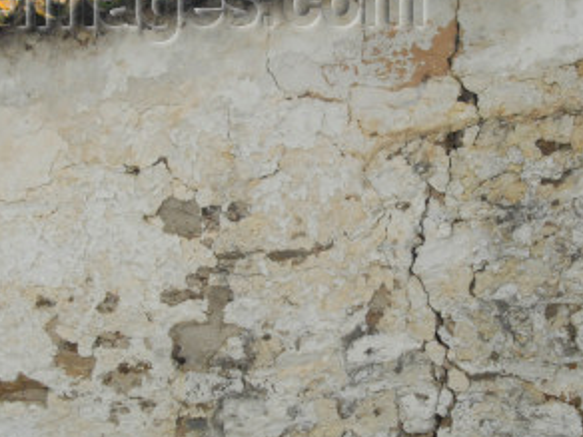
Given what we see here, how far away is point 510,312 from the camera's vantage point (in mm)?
3460

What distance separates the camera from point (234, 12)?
4005mm

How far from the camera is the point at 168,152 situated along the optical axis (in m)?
4.07

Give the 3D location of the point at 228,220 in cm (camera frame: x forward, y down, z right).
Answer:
(393, 1, -22)

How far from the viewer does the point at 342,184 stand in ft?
12.3

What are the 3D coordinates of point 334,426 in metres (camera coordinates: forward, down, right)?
(3.70, 0.70, 0.14)

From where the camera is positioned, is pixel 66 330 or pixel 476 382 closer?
pixel 476 382

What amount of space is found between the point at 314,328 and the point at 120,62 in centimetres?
127

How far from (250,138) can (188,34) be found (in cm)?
47

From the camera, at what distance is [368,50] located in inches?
148

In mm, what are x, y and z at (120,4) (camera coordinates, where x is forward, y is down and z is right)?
(4189, -791, -630)

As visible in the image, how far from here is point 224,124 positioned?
3981 millimetres

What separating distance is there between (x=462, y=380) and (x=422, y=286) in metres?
0.33

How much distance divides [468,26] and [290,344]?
4.00 feet

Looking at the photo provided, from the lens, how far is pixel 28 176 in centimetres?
432

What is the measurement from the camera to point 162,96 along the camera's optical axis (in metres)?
4.10

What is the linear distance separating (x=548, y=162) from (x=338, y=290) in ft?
2.69

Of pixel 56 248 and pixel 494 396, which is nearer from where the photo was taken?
pixel 494 396

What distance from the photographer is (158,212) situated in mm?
4063

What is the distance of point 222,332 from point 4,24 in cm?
149
